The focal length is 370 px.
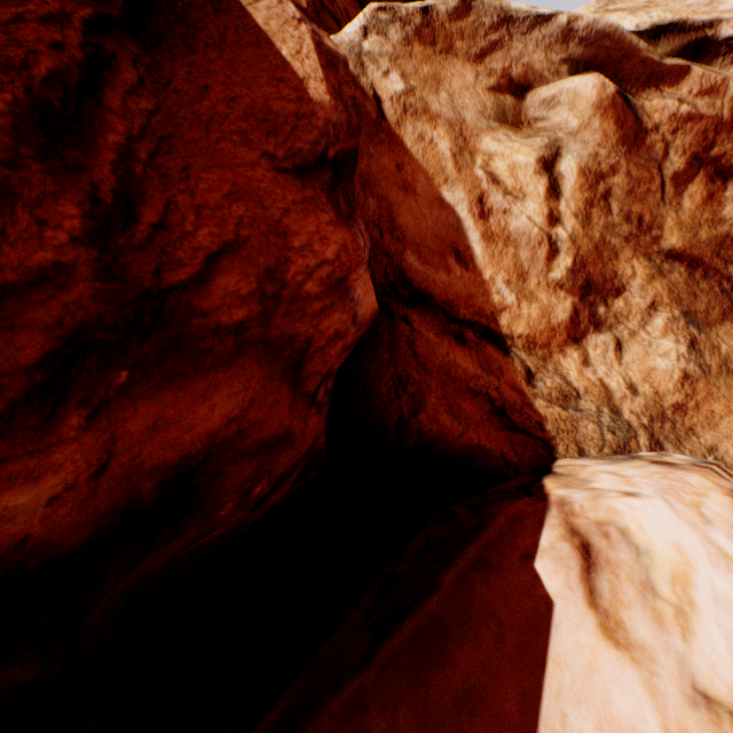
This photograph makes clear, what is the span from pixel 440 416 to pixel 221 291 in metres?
4.34

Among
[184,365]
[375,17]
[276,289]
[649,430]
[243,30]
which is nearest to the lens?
[184,365]

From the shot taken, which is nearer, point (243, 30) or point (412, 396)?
point (243, 30)

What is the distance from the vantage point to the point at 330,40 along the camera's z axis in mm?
4078

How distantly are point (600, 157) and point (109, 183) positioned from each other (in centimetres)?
798

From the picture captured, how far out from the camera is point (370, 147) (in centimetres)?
641

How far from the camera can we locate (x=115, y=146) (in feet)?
8.39

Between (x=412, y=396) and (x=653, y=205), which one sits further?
(x=653, y=205)

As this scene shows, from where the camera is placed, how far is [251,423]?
10.9 feet

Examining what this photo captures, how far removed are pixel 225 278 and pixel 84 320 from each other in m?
0.96

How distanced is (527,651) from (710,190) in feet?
29.9

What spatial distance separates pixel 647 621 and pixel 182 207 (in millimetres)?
5744

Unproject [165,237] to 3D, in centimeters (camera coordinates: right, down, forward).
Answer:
(-149, -96, 272)

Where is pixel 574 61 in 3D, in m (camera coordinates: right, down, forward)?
(3.91, -5.74, 6.89)

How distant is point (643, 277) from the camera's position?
23.7 feet

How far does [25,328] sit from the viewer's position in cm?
207

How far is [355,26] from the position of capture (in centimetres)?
660

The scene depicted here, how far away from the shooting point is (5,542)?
2.28m

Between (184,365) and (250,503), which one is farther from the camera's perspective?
(250,503)

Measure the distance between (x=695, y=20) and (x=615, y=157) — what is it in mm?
3148

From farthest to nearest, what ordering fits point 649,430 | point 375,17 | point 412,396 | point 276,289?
1. point 649,430
2. point 375,17
3. point 412,396
4. point 276,289

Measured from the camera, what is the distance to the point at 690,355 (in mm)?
7223

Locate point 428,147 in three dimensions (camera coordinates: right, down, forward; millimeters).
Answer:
(1121, -3939, 6582)
